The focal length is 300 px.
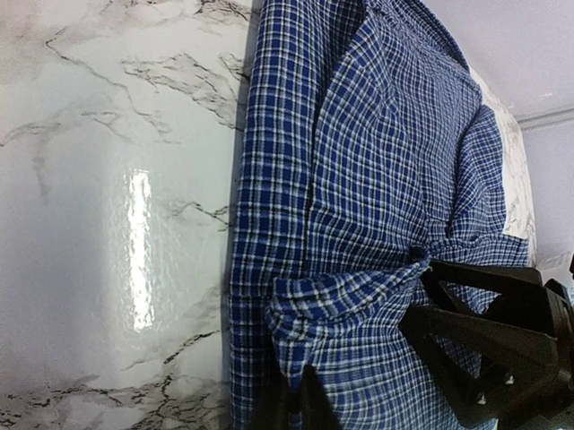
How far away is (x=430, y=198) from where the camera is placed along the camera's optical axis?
183 mm

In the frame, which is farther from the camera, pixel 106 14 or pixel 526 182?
pixel 526 182

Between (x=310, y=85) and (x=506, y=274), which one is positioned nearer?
(x=310, y=85)

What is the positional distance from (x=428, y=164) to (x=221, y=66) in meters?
0.143

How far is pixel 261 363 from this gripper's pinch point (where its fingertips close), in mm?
14

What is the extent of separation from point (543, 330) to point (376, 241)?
10.9 centimetres

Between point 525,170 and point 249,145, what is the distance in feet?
1.986

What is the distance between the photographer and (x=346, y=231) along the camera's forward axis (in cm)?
12.5

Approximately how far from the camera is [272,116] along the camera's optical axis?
10.8 centimetres

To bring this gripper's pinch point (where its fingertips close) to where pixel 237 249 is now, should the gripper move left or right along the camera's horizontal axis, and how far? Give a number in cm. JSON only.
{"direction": "left", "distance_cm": 2.1}

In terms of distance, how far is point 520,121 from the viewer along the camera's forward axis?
1.734ft

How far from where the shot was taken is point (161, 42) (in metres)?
0.098

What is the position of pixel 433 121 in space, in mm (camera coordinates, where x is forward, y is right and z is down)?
(192, 100, -71)

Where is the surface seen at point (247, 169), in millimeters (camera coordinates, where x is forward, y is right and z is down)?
(108, -16, -19)

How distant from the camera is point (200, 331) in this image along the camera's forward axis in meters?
0.099

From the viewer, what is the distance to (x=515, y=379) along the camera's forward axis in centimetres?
9.6

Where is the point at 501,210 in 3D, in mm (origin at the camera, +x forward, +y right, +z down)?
(248, 205, -11)

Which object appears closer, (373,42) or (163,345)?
(163,345)

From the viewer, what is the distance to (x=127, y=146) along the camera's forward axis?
0.090 metres

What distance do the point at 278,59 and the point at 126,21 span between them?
65 millimetres

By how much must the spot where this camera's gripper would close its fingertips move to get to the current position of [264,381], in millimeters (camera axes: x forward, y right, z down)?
(5, -11, 4)

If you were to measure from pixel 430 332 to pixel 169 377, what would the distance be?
0.377ft

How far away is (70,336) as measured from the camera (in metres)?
0.072

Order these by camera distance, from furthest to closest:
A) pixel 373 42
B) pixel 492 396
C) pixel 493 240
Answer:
pixel 493 240 > pixel 373 42 > pixel 492 396

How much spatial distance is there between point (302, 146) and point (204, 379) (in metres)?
0.095

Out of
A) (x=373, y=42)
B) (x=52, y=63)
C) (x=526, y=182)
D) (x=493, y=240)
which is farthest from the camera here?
(x=526, y=182)

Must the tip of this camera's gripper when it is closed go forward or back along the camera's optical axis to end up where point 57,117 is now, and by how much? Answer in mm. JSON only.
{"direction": "back", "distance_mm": 18}
